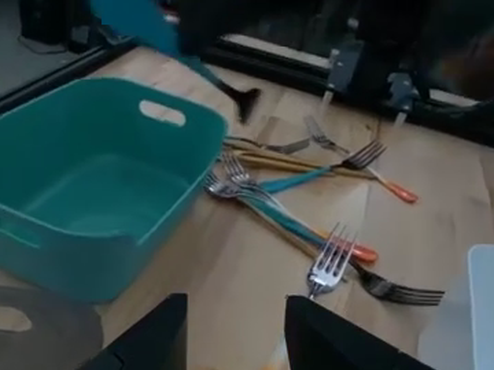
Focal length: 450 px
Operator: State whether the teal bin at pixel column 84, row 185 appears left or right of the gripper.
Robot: Left.
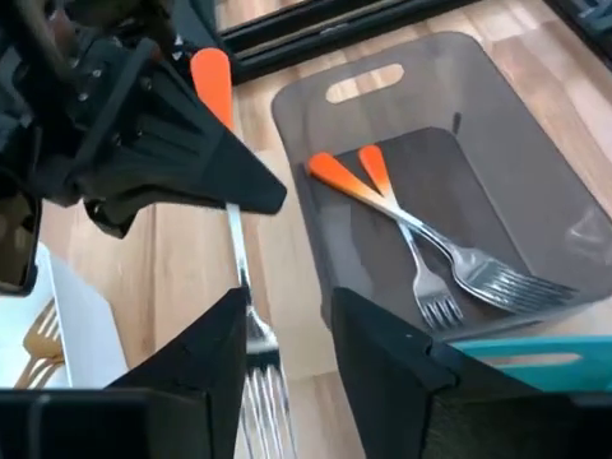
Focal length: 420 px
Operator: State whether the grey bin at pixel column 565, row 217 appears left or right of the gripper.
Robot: Right.
